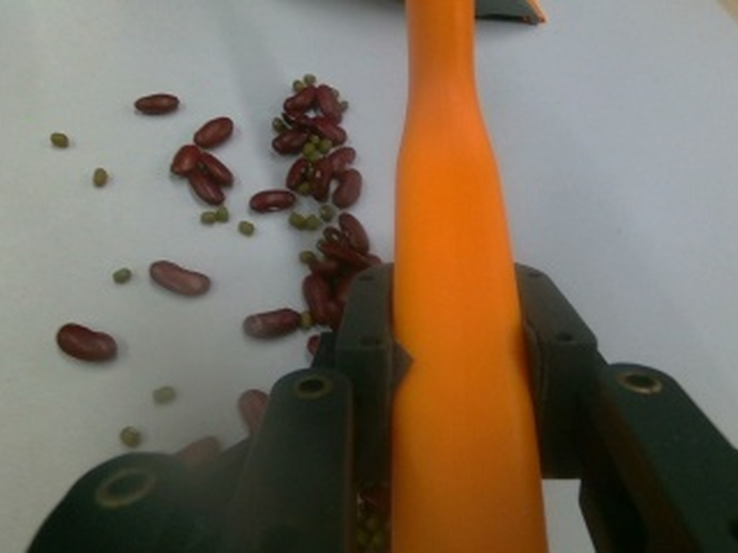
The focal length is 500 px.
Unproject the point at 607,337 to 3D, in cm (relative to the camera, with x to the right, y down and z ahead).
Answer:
(8.1, 2.1, 16.4)

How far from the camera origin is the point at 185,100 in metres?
0.19

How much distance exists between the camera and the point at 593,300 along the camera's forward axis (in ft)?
0.56

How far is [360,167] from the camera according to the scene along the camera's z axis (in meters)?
0.19

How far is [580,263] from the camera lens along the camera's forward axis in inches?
7.03

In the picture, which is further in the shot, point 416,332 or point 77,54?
point 77,54

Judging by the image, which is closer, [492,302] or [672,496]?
[672,496]

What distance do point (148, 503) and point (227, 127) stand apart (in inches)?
5.86

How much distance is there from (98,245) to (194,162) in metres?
0.04

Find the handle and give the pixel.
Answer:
(457, 231)

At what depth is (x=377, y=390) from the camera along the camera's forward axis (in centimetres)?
7.6

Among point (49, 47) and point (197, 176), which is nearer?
point (197, 176)

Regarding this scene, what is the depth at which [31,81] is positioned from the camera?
18.3cm

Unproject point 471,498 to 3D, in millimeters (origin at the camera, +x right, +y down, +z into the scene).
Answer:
(14, 30, 66)

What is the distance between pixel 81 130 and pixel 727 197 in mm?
259

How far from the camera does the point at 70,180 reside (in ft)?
0.54

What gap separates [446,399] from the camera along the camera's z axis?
2.91 inches

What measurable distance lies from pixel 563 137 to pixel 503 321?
6.40 inches
